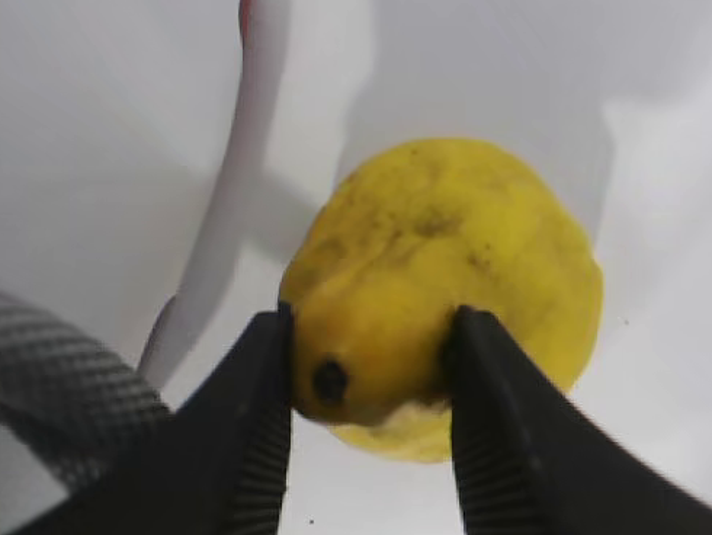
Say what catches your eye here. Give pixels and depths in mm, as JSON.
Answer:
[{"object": "pear", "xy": [446, 272], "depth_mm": 125}]

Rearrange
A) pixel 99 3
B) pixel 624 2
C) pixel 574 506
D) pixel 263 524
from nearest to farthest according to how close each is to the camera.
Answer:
pixel 574 506 < pixel 263 524 < pixel 99 3 < pixel 624 2

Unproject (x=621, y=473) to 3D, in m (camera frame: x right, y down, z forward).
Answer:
(0.027, 0.021, 0.074)

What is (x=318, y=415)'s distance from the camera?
0.367 feet

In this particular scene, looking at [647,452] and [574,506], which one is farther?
[647,452]

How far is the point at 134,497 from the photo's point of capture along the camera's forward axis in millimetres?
72

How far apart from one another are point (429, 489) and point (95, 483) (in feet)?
0.474

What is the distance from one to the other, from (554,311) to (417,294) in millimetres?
43

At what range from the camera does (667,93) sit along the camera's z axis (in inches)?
7.03

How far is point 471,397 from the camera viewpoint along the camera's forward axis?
101 millimetres

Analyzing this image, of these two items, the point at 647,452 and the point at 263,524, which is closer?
the point at 263,524

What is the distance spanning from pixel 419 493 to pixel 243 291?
0.248ft

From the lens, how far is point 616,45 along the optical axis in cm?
18.0

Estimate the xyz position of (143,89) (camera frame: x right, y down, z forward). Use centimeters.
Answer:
(-4.4, -3.6, 14.5)

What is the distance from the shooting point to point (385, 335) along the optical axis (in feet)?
0.365

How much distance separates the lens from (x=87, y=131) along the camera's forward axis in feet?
0.429

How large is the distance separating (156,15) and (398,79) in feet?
0.223

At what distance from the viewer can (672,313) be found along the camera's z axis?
0.609ft
